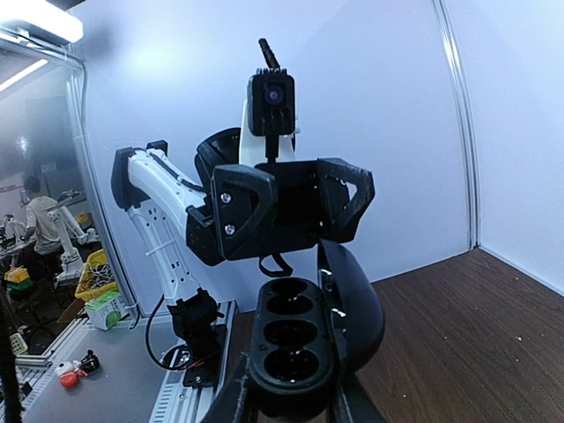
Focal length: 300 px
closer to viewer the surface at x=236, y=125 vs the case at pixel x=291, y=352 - The case at pixel x=291, y=352.
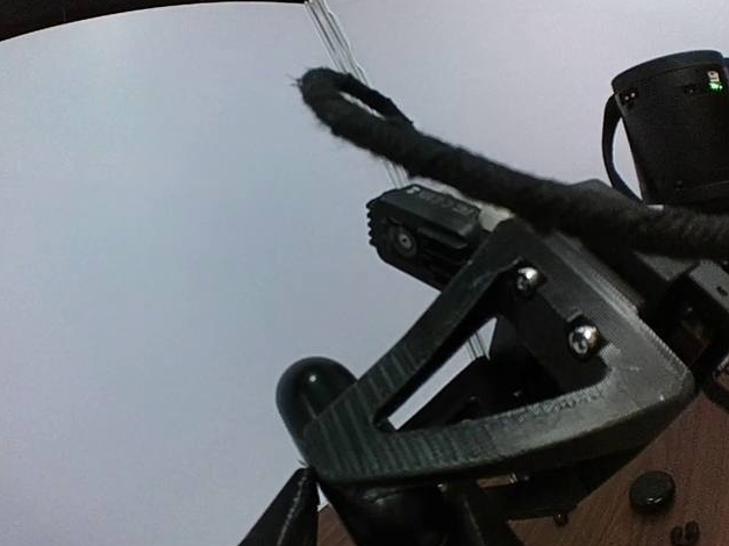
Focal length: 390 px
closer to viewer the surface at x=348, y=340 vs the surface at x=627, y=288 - The surface at x=627, y=288.
